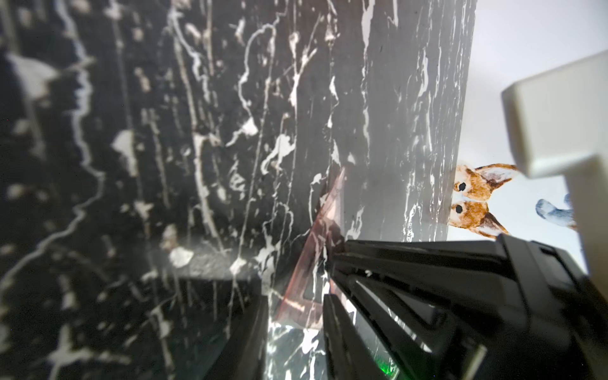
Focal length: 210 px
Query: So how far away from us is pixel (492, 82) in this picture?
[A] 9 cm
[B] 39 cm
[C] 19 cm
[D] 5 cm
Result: B
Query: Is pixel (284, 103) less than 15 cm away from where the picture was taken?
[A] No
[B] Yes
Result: B
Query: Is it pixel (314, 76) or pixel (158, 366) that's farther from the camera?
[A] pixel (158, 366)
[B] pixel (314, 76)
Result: B
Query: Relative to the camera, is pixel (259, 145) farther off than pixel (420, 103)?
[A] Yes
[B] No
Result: B
